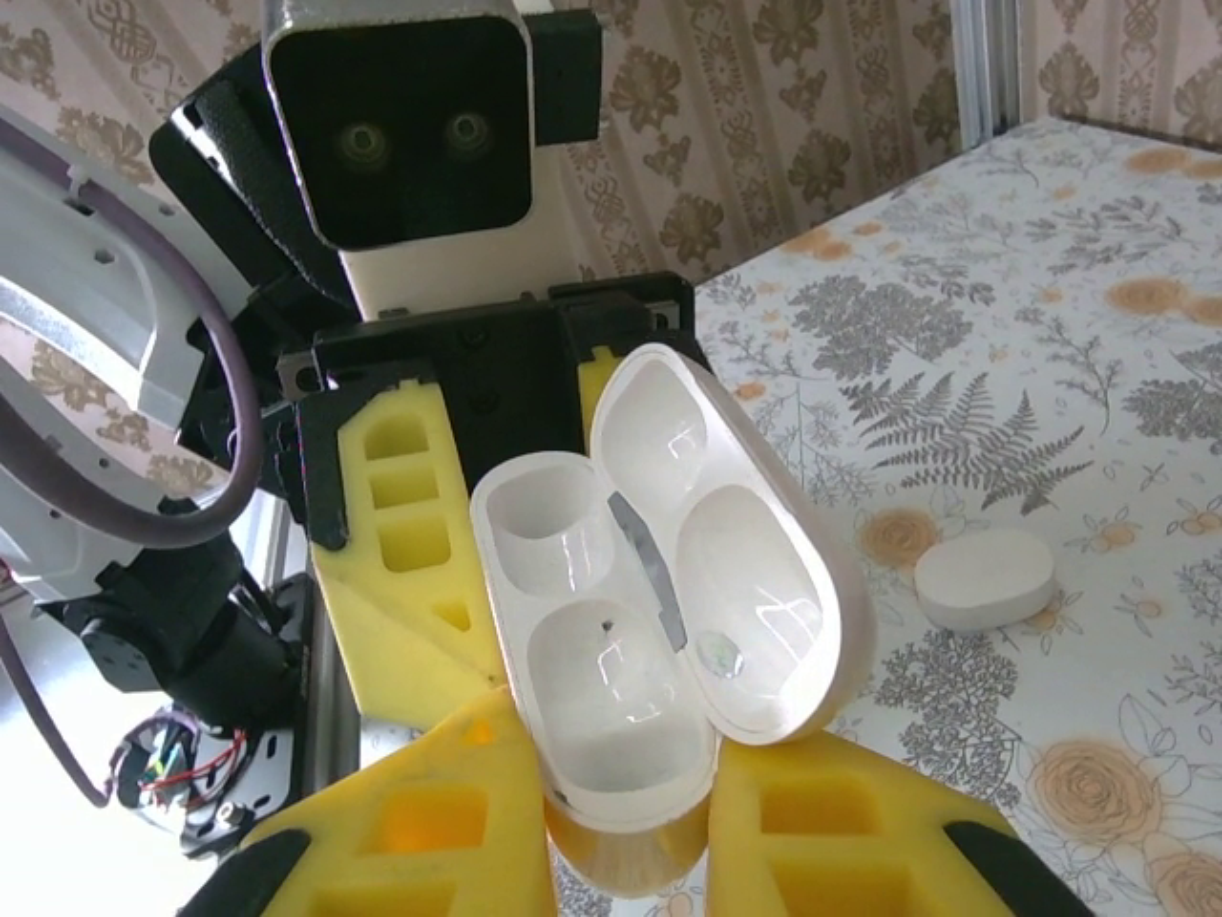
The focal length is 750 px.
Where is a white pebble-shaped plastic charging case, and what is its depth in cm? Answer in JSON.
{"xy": [631, 686], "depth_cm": 8.5}
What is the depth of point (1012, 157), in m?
0.649
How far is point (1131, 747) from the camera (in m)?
0.283
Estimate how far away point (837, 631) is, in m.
0.068
